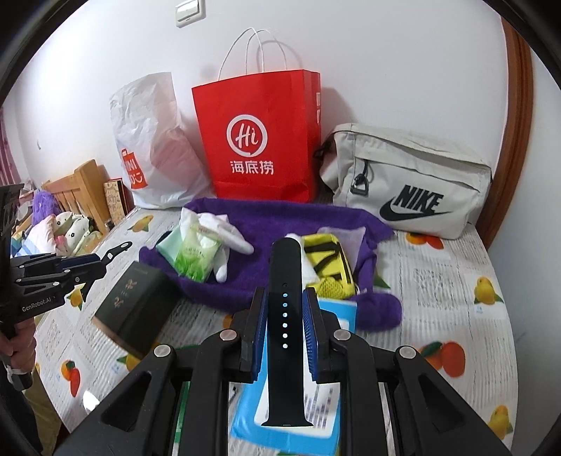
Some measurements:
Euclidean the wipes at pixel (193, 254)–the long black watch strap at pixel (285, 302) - 21 cm
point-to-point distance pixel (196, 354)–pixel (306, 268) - 21 cm
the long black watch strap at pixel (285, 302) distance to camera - 12 cm
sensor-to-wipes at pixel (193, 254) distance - 29 cm
